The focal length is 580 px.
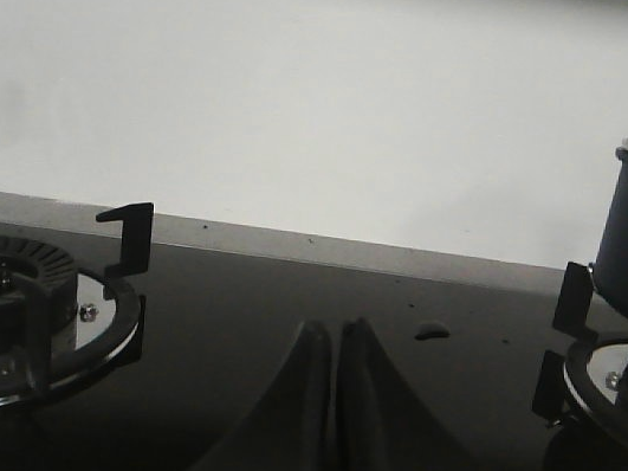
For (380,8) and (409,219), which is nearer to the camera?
(380,8)

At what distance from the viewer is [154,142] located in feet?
1.828

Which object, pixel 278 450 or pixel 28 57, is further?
pixel 28 57

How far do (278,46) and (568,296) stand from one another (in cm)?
32.5

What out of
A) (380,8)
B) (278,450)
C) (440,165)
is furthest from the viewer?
(440,165)

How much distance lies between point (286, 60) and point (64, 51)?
0.200m

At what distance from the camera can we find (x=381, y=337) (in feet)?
1.273

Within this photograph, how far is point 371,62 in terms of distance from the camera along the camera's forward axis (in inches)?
20.88

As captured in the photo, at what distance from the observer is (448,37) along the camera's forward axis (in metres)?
0.523

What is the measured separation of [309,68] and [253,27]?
0.061 meters

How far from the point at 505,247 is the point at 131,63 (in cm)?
40.2

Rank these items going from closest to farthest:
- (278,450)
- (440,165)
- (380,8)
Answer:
(278,450) < (380,8) < (440,165)

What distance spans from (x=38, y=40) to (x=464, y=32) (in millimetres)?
385

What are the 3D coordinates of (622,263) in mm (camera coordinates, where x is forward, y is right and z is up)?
(306, 163, -15)

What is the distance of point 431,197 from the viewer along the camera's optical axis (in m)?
0.570

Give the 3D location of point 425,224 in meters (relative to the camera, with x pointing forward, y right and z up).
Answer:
(0.579, 0.111, 0.011)

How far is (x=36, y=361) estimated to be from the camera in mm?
287

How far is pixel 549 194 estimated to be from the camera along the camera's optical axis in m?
0.567

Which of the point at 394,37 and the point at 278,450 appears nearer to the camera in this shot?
the point at 278,450

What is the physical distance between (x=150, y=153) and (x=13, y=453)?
13.85 inches

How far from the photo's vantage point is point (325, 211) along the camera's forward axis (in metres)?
0.577

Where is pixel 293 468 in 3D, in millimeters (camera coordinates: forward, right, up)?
(68, -2, -26)

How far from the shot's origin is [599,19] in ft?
1.694
